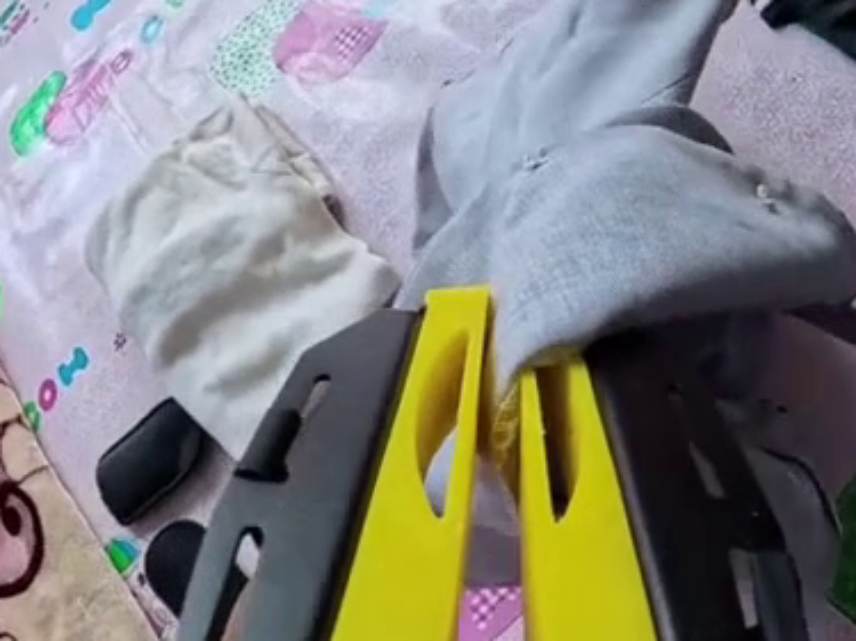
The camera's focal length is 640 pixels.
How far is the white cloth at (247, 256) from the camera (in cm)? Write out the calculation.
Physical size ≈ 24.3 cm
Endpoints: (145, 354), (325, 182)
Size in pixels = √((325 − 145)² + (354 − 182)²) = 249 px
Distance from the camera = focal length × physical size / size in pixels = 640 × 24.3 / 249 = 62.5 cm
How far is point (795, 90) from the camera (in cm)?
53.7
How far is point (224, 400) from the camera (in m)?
0.559
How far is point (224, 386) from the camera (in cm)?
56.3
